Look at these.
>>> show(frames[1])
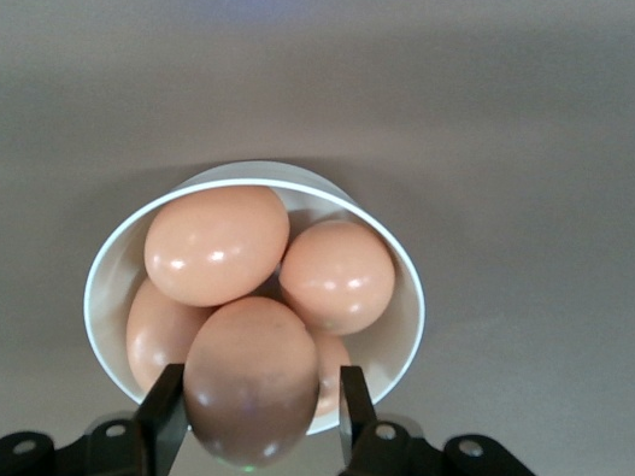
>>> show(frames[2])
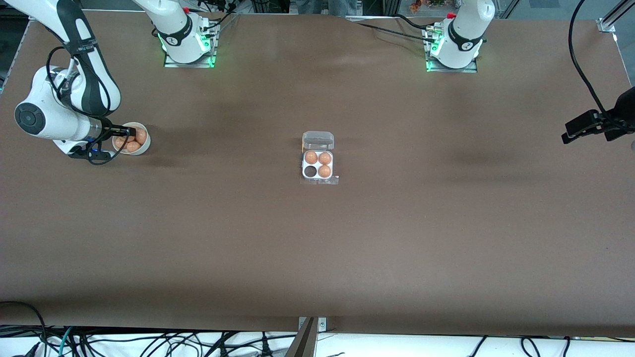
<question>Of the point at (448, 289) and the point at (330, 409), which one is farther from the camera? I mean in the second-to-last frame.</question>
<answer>point at (448, 289)</answer>
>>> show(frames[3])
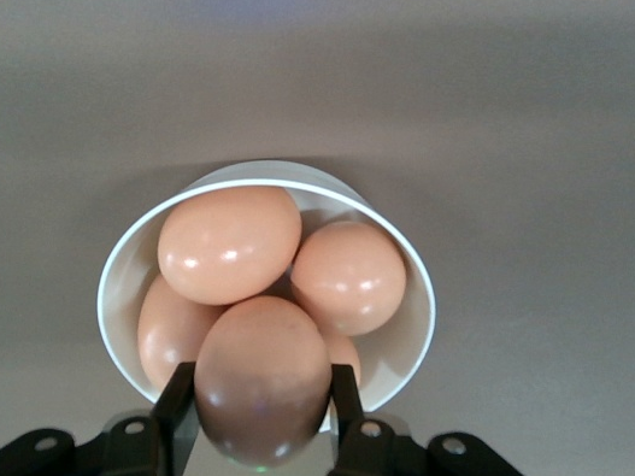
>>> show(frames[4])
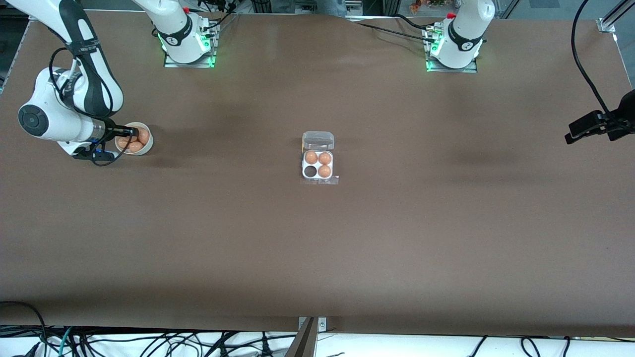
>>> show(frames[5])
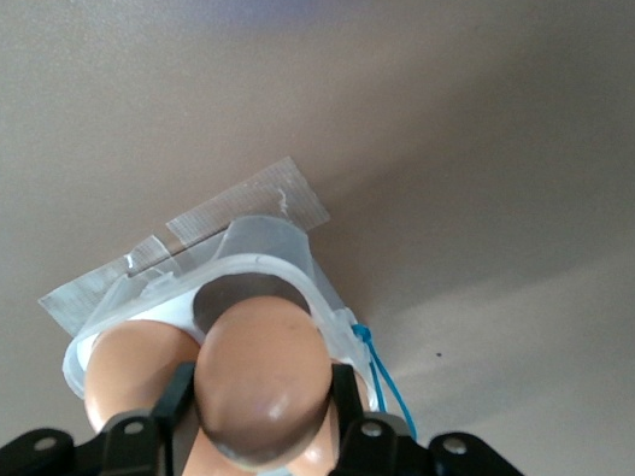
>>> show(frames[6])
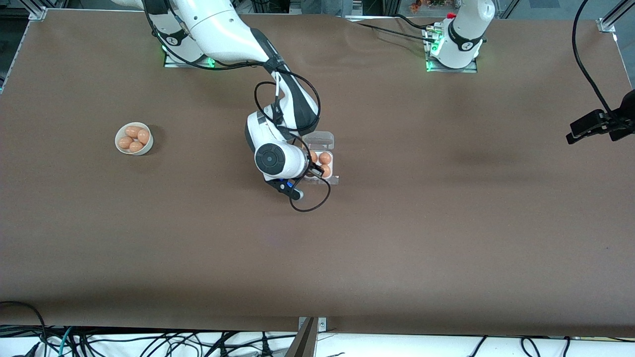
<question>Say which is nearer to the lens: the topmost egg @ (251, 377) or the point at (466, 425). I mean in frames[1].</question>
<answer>topmost egg @ (251, 377)</answer>
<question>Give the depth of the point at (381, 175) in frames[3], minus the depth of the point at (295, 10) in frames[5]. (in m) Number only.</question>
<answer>0.044</answer>
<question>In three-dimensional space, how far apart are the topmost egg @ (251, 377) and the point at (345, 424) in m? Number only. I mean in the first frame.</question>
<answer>0.032</answer>
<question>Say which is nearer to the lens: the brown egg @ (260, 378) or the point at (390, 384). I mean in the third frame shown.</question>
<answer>brown egg @ (260, 378)</answer>
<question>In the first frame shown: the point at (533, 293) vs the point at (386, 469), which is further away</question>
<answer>point at (533, 293)</answer>
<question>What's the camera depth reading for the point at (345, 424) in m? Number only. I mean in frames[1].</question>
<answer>0.141</answer>
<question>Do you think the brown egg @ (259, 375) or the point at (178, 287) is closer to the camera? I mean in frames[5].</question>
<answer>brown egg @ (259, 375)</answer>
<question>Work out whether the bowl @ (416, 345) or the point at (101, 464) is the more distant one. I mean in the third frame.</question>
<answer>bowl @ (416, 345)</answer>
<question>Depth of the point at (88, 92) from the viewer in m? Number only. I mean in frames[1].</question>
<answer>0.164</answer>
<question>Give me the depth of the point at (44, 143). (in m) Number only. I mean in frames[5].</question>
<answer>0.166</answer>
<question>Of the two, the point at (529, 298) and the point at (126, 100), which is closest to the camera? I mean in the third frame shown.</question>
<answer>point at (126, 100)</answer>
